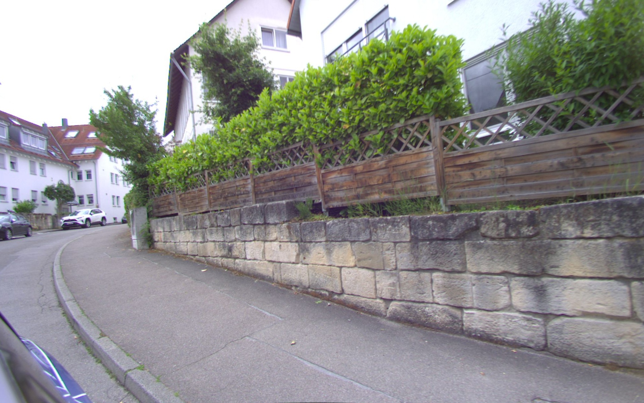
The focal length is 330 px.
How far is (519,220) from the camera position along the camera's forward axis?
8.93ft

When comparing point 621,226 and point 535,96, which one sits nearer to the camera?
point 621,226

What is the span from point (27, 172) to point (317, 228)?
37.9 metres

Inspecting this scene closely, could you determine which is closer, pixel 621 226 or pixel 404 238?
pixel 621 226

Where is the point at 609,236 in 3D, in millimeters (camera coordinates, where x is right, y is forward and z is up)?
(2076, 2374, -252)

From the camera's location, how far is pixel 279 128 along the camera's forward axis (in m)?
5.47

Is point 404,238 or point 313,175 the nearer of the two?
point 404,238

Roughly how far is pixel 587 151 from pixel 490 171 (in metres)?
0.76

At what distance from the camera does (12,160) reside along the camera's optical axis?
29.4m

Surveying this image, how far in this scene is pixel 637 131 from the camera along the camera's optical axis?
2.65 meters

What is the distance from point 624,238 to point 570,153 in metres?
0.87

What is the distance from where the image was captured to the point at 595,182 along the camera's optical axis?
9.17 feet

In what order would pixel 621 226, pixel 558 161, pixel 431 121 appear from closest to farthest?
pixel 621 226 < pixel 558 161 < pixel 431 121

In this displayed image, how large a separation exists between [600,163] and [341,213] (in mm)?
2856

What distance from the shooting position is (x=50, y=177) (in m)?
34.1

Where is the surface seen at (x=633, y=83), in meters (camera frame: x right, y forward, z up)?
(2.54, 2.69, 0.91)

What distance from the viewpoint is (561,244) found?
2.54 metres

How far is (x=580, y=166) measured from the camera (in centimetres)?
288

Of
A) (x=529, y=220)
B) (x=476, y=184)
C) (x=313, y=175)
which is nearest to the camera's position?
(x=529, y=220)

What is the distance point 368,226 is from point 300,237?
1185 mm

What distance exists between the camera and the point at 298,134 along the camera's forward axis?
16.6 ft

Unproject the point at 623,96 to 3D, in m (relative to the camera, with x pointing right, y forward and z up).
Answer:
(2.49, 2.72, 0.82)

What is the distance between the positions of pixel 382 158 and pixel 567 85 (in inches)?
73.9
